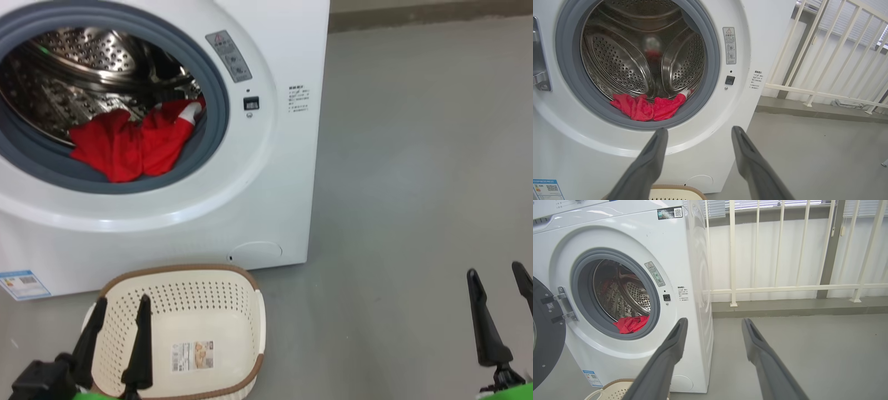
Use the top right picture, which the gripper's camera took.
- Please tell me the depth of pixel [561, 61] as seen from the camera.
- 29.9cm
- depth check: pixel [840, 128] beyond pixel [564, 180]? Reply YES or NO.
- YES
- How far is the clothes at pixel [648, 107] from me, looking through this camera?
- 44.6cm
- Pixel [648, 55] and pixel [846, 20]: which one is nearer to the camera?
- pixel [648, 55]
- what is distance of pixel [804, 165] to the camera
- 93.6cm
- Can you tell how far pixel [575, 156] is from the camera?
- 37.0cm
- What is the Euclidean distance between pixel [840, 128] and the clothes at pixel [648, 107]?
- 187.5cm
